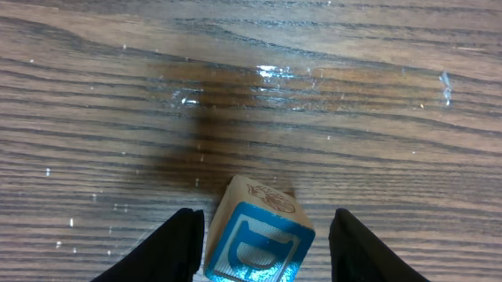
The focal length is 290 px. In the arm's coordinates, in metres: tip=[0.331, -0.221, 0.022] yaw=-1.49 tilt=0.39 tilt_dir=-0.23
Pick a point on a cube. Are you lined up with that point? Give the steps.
Cube: at (261, 236)
Going straight down, the gripper lands at: (254, 225)
Gap right in the picture ≈ 0.001 m
Gap up in the picture ≈ 0.000 m
Picture right, in the arm's axes = (cos(yaw), sin(yaw)) = (cos(-1.49), sin(-1.49)) = (0.081, -0.997)
Picture up, in the arm's axes = (-sin(yaw), cos(yaw)) = (0.997, 0.081)
Move = gap right · picture right + gap up · picture up = 0.001 · (0.081, -0.997) + 0.000 · (0.997, 0.081) = (0.000, -0.001) m
Target = tip + move = (0.331, -0.221) + (0.000, -0.001) = (0.331, -0.222) m
Length of the move = √(0.000² + (-0.001)²) = 0.001 m
Lined up (within 0.02 m)? 0.001 < 0.02, so yes
